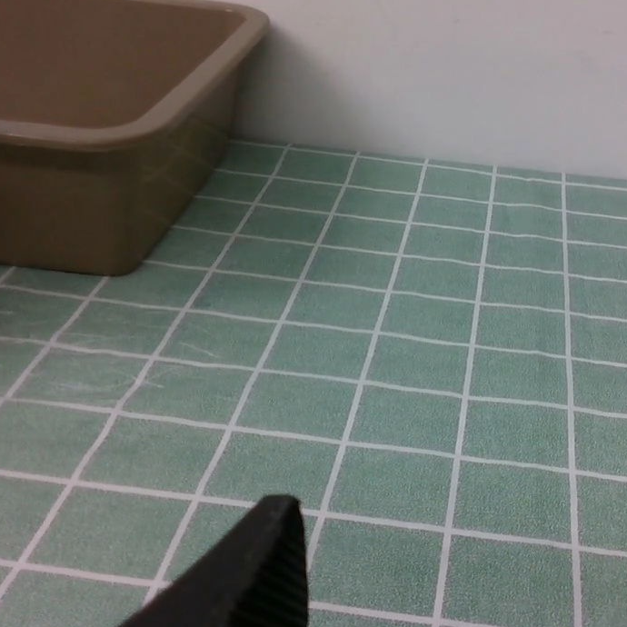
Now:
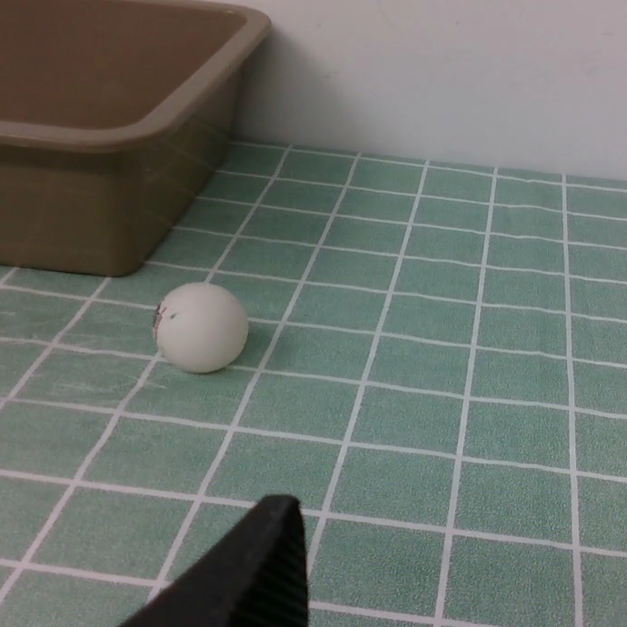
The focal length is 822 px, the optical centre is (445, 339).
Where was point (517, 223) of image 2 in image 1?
[516, 222]
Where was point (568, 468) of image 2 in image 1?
[567, 467]
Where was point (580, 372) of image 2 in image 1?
[579, 371]
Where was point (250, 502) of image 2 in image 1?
[249, 502]
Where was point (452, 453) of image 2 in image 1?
[450, 453]
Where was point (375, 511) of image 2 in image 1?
[374, 510]
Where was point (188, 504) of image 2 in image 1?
[186, 504]
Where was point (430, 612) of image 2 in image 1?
[428, 611]
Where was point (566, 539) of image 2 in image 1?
[565, 538]
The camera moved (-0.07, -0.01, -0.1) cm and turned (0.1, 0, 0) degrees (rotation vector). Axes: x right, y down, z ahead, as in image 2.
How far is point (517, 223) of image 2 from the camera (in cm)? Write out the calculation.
Same point in image 1: (516, 222)
Lens distortion: small
Corrected for the turn = (516, 222) rotated by (-0.1, 0, 0) degrees = (516, 223)
Shift in x = 516 - 517 = -1 px, too small to triangulate
Depth ≈ 51.2 cm
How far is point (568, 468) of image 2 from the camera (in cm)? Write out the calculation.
Same point in image 1: (567, 467)
Lens distortion: small
Corrected for the turn = (567, 467) rotated by (-0.1, 0, 0) degrees = (567, 468)
Shift in x = 567 - 568 = -1 px, too small to triangulate
Depth ≈ 33.9 cm
